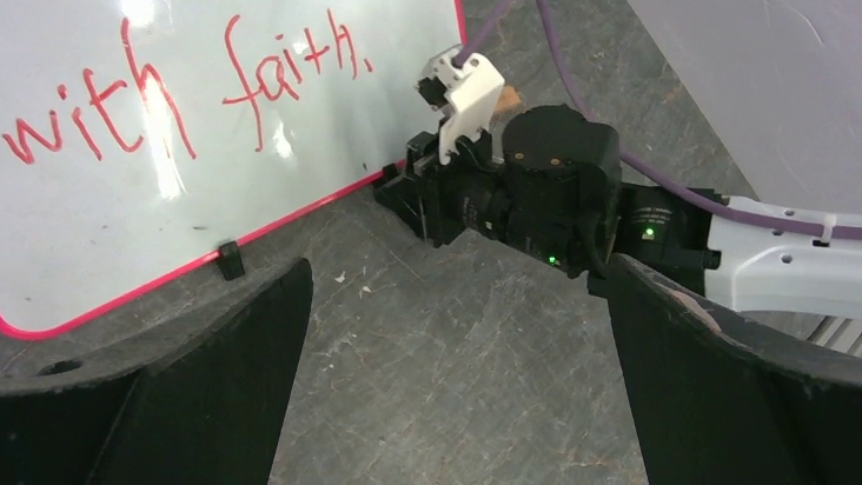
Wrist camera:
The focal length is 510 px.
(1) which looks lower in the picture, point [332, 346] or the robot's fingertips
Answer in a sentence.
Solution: In the picture, point [332, 346] appears lower than the robot's fingertips.
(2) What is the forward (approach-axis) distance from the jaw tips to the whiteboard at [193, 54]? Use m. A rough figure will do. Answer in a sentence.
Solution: Projected onto the approach axis, the distance from the fingertips to the whiteboard at [193, 54] comes to 0.23 m.
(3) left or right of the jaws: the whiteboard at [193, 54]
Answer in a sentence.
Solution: Measured against the claw, the whiteboard at [193, 54] lies left.
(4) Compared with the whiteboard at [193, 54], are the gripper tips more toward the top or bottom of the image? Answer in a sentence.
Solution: The gripper tips are closer to the bottom edge than the whiteboard at [193, 54].
